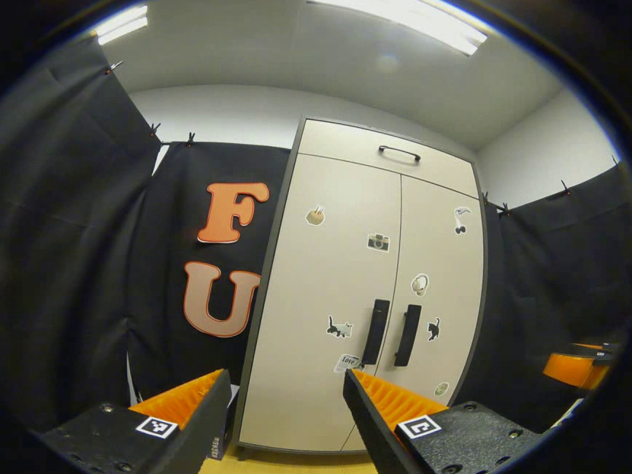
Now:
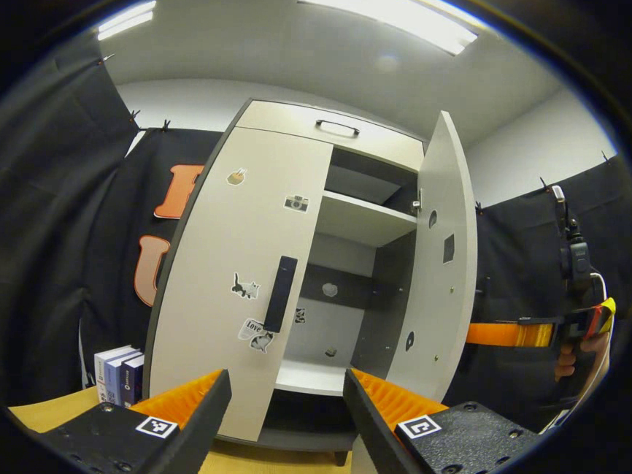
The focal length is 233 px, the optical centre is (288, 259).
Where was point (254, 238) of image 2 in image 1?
[344, 280]
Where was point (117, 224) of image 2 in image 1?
[155, 250]
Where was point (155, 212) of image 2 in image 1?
[199, 237]
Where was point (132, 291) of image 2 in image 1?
[182, 319]
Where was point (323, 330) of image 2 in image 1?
hidden
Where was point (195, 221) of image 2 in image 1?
[282, 265]
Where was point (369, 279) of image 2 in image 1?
hidden
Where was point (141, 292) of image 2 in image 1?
[194, 320]
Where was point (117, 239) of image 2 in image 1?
[158, 266]
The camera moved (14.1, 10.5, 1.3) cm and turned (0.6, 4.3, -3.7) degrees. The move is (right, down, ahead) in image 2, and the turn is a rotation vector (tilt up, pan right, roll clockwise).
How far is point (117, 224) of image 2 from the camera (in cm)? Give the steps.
Same point in image 1: (155, 250)
Lens distortion: too large to triangulate
Depth by eye ≈ 85.1 cm
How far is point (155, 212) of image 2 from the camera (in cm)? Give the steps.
Same point in image 1: (199, 237)
Lens distortion: too large to triangulate
Depth by eye ≈ 90.3 cm
